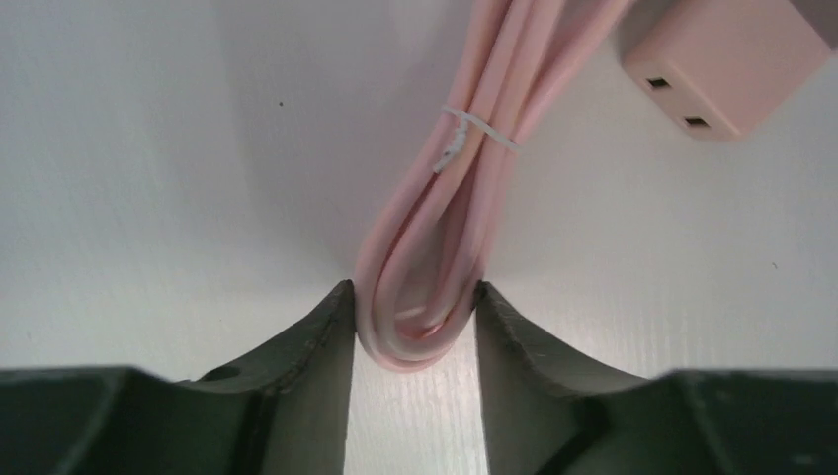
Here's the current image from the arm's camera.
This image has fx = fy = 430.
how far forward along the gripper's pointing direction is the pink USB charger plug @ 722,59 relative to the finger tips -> Counting only the direction the gripper points, the pink USB charger plug @ 722,59 is ahead of the jaw tips by 0.032 m.
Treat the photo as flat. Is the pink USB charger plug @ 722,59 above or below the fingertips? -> In the photo, the pink USB charger plug @ 722,59 is above the fingertips.
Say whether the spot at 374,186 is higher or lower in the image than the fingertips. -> The spot at 374,186 is higher in the image.
